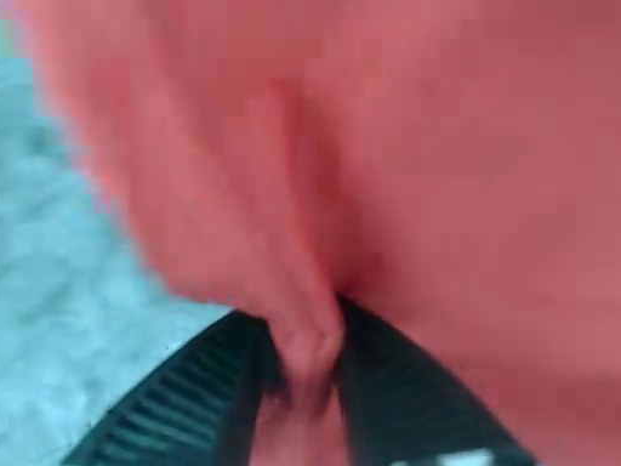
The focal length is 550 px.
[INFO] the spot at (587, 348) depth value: 12cm.
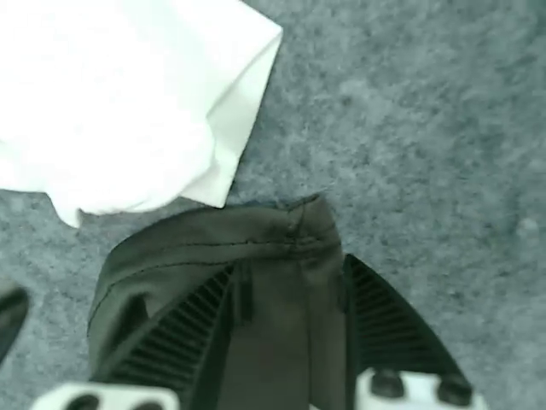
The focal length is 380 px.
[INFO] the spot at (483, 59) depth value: 11cm.
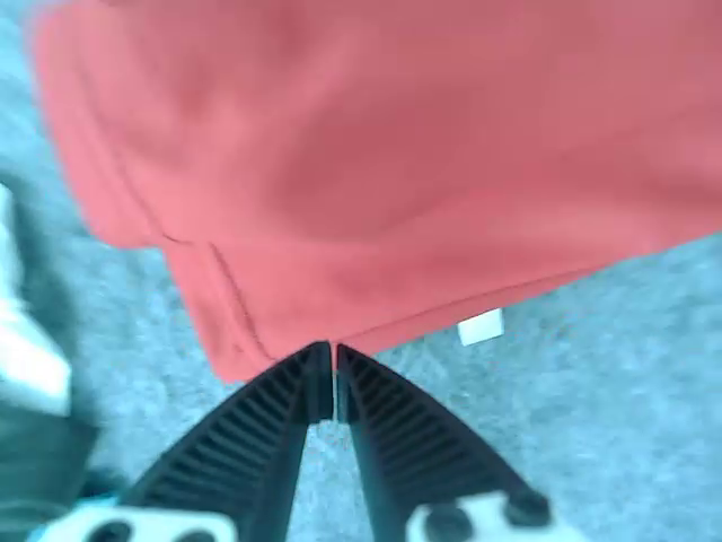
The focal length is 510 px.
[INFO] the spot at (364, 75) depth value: 16cm.
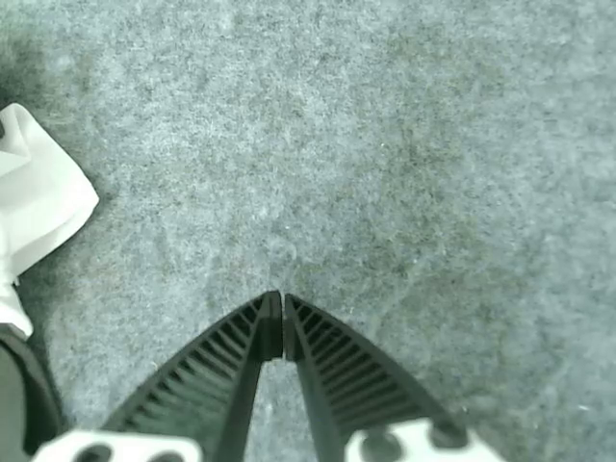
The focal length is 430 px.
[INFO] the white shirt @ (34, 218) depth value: 15cm.
